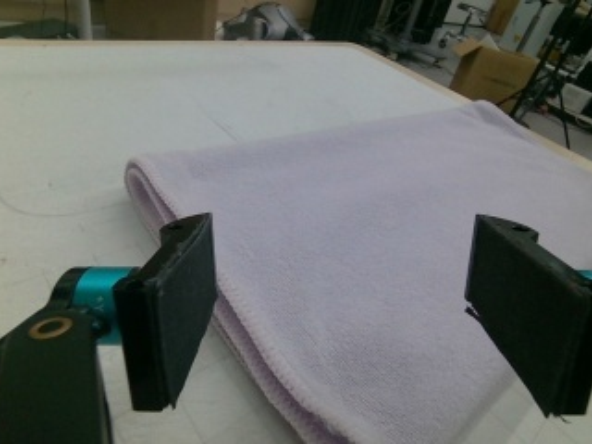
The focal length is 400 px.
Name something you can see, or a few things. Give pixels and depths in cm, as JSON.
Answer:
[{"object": "towel", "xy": [374, 202], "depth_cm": 26.1}]

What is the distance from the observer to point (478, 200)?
11.76 inches

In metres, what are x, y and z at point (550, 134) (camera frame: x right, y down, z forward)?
(1.628, -0.563, 2.520)

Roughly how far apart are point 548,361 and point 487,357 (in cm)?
12.4

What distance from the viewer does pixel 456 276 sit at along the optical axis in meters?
0.223

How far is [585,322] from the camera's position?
6.6cm

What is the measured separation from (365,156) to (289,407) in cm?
20.9

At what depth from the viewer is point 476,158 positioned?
1.179ft

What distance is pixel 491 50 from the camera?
2458 mm

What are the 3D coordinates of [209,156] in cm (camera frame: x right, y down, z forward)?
(-5.1, -3.9, 23.9)

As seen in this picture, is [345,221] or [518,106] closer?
[345,221]

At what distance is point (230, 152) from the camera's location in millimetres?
249

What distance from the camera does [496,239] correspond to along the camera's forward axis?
0.297 ft

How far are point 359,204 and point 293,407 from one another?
0.146m

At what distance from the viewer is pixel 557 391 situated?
0.227ft

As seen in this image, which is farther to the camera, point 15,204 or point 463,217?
point 463,217

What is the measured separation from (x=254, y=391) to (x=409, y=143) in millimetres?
264

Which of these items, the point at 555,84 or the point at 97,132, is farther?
the point at 555,84
